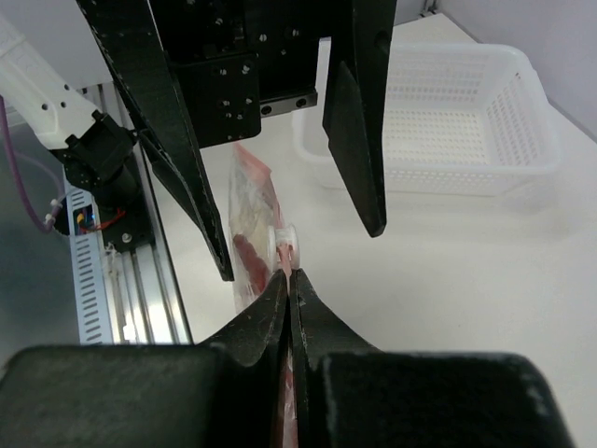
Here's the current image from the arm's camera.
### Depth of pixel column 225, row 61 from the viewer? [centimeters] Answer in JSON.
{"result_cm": 15.6}

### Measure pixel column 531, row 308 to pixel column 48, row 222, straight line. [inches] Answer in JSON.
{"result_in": 26.9}

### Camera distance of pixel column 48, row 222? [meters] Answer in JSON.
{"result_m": 0.542}

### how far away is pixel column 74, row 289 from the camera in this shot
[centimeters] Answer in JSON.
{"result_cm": 49.6}

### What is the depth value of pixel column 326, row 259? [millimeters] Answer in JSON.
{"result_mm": 505}

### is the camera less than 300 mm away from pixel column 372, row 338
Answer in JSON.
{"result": false}

